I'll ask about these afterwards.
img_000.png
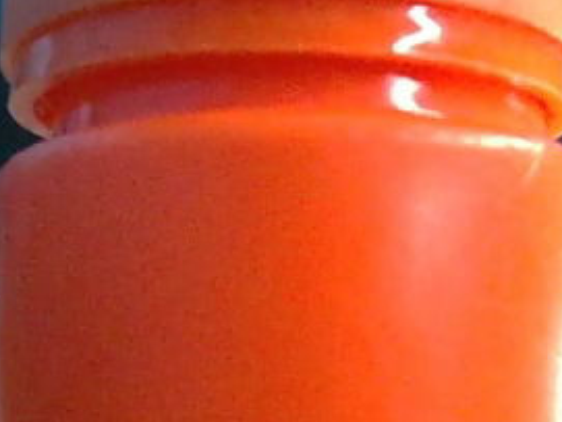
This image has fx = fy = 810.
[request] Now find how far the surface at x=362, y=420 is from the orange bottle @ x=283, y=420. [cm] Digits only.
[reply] 0.5
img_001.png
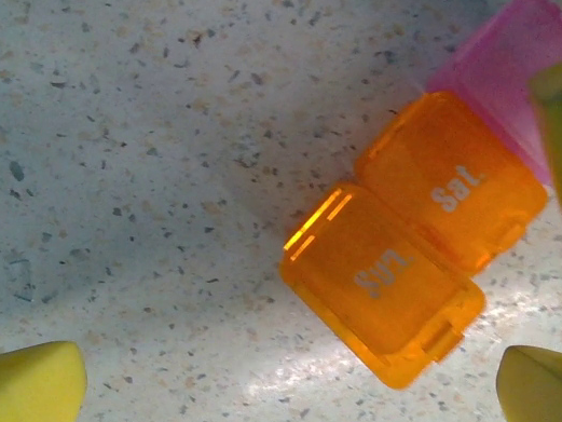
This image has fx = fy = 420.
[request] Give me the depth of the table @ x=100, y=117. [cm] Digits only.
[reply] 11.5
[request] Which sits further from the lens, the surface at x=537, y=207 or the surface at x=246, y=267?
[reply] surface at x=246, y=267
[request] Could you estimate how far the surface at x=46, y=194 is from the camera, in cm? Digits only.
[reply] 11.8
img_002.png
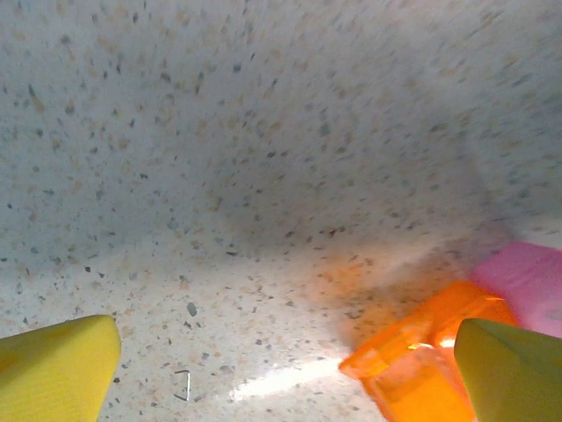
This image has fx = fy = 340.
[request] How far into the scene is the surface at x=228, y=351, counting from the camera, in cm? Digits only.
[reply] 13.5
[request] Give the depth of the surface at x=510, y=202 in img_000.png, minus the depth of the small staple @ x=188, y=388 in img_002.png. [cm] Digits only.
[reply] -8.2
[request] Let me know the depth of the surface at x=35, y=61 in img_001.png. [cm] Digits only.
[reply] 11.2
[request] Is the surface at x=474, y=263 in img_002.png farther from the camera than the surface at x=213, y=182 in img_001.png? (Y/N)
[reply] Y.
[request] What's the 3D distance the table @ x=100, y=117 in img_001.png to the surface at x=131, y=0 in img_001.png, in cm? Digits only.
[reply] 3.2
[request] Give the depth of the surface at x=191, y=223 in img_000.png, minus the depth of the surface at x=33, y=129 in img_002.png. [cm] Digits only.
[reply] -7.1
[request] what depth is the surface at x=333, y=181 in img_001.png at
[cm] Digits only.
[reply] 11.9
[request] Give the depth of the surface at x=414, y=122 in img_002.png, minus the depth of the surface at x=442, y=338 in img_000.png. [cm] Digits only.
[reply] 8.1
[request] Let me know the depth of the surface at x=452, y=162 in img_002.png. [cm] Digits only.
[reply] 13.4
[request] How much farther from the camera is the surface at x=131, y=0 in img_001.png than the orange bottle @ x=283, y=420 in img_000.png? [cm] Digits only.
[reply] 6.3
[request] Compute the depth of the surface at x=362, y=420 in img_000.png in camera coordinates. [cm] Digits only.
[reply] 4.8
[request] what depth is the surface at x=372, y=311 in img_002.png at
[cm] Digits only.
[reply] 13.8
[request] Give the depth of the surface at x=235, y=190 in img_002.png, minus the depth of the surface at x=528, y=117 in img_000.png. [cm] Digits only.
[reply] 6.7
